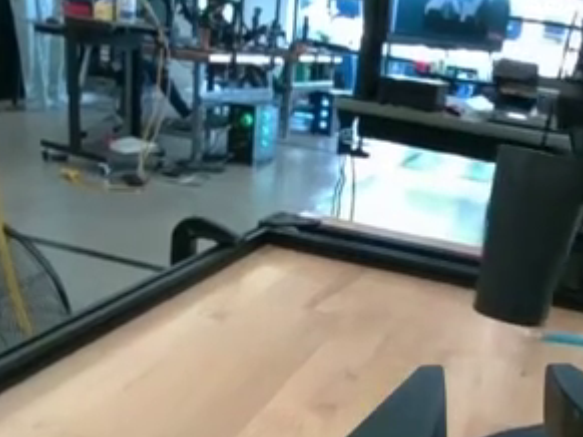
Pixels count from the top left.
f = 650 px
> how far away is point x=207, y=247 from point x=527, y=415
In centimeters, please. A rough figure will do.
About 45 cm
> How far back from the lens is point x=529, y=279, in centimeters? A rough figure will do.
About 47 cm
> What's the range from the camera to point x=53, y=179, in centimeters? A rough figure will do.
About 439 cm
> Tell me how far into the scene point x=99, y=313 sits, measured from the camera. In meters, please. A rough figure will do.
About 0.59 m
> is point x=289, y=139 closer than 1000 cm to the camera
Yes
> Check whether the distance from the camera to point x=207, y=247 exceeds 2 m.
No
